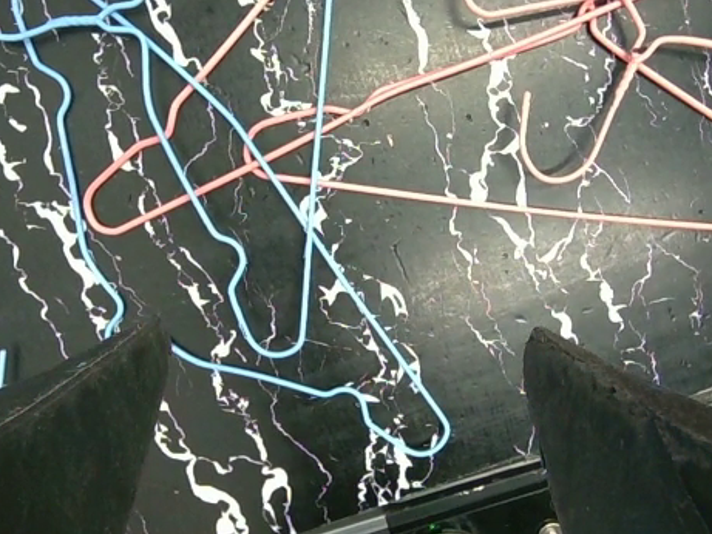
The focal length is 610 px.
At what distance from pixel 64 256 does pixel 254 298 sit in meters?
0.124

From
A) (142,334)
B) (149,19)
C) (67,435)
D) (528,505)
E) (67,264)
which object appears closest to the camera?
(67,435)

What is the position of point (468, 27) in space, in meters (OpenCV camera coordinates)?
(0.069, -0.147, 0.368)

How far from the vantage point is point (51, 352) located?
394 millimetres

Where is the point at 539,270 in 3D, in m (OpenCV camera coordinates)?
(0.120, 0.002, 0.396)

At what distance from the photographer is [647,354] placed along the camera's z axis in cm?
40.9

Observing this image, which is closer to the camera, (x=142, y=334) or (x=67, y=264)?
(x=142, y=334)

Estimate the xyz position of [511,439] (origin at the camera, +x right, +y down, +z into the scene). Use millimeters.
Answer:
(107, 118, 416)

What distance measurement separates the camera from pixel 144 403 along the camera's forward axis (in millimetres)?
133

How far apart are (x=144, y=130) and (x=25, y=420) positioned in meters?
0.317

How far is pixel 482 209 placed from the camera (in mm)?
388

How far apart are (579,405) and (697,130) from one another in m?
0.344

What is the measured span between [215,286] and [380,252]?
10.9 centimetres

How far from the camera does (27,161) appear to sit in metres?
0.372

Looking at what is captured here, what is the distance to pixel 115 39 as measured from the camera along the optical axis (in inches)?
14.25

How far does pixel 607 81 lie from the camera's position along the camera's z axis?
0.377 m

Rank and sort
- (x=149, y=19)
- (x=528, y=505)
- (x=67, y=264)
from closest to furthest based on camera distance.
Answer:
(x=149, y=19) → (x=67, y=264) → (x=528, y=505)

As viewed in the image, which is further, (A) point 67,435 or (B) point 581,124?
(B) point 581,124

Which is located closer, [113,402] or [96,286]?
[113,402]

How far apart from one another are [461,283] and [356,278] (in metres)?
0.068

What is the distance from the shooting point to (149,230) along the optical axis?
0.382 m

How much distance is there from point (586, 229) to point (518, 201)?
0.160 ft

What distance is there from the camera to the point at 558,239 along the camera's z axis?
393 mm
